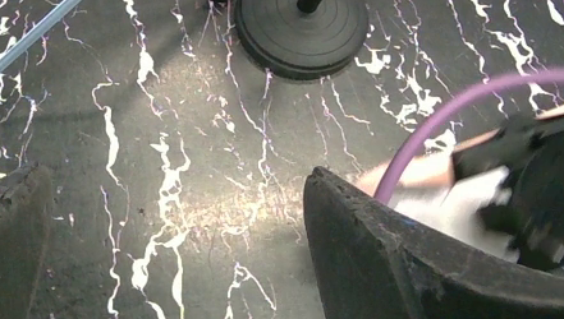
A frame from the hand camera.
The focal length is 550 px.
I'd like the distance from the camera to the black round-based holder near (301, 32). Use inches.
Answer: about 17.6 inches
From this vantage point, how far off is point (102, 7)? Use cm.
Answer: about 43.8 centimetres
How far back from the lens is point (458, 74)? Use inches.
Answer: about 19.4 inches
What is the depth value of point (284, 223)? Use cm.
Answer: about 42.3 centimetres
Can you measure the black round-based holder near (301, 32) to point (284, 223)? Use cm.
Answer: about 15.2 centimetres
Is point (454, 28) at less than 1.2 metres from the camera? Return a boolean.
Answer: true
